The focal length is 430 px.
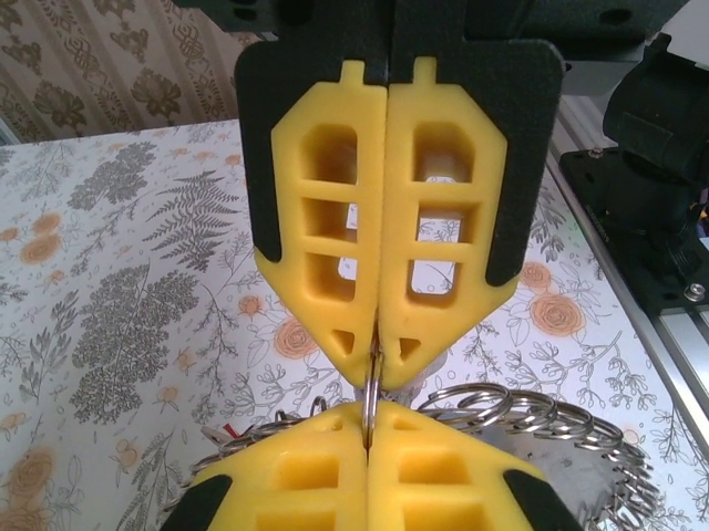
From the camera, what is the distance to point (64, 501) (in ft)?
0.915

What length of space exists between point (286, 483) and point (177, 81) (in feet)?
2.089

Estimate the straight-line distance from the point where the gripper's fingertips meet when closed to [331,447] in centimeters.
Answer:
2.3

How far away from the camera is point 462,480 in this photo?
0.219ft

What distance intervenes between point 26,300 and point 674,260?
566 mm

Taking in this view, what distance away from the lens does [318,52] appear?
71 millimetres

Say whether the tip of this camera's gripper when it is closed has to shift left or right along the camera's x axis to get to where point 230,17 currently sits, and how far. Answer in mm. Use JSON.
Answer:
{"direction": "left", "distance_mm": 29}

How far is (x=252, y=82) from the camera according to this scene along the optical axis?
0.243ft

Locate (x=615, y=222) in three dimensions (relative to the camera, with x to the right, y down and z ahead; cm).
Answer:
(22.6, -3.8, 37.7)

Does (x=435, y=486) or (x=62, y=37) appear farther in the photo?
(x=62, y=37)

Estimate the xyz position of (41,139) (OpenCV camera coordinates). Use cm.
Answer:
(-48.1, -19.2, 64.9)

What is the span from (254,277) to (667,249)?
34.9 cm

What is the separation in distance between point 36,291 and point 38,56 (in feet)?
1.156

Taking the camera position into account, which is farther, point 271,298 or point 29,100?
point 29,100

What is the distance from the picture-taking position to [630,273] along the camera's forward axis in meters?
0.345

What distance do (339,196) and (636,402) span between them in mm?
300

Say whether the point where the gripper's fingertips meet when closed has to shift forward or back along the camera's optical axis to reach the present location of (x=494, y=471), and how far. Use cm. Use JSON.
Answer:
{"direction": "back", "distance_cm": 3.0}

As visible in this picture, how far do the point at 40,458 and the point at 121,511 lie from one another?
0.080 m

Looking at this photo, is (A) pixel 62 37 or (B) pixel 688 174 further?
(A) pixel 62 37

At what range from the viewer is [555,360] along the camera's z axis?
1.018ft

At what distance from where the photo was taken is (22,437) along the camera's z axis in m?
0.310

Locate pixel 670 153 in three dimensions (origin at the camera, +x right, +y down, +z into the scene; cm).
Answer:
(21.2, -7.7, 29.0)

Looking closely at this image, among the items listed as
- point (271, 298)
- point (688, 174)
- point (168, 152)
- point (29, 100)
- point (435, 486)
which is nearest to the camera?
point (435, 486)

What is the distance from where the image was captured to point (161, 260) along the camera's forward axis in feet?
1.362

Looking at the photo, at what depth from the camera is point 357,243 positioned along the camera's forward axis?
80mm

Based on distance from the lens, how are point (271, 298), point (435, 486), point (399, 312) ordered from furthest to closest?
point (271, 298)
point (399, 312)
point (435, 486)

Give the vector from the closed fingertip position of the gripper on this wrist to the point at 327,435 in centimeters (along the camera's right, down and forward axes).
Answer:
(-0.7, -0.5, -1.8)
